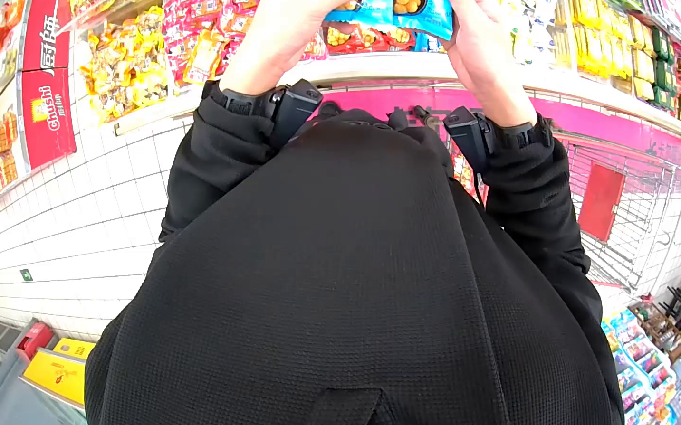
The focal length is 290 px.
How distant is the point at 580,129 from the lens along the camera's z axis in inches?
50.88

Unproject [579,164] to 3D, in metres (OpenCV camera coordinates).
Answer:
(0.905, -0.213, 0.829)

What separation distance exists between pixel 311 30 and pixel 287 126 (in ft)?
0.315

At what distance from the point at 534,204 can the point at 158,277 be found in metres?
0.320

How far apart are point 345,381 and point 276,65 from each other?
230 millimetres

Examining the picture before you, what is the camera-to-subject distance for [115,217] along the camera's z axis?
1.474 m

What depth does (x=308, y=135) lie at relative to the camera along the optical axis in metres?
0.313

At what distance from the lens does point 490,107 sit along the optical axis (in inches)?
9.04

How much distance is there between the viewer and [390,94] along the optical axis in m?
1.277

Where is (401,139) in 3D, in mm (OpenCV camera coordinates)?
(68, -84, 321)

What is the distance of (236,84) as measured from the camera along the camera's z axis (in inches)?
8.40

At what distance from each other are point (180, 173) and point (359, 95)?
1.142 m

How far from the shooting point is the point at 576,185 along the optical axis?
856 millimetres

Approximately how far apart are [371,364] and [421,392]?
0.029 metres

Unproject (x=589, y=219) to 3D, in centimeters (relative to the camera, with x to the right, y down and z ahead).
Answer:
(92.2, -0.6, 79.4)

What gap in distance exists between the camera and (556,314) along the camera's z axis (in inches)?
6.37

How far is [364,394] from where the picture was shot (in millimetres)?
117

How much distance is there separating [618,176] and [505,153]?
936 millimetres
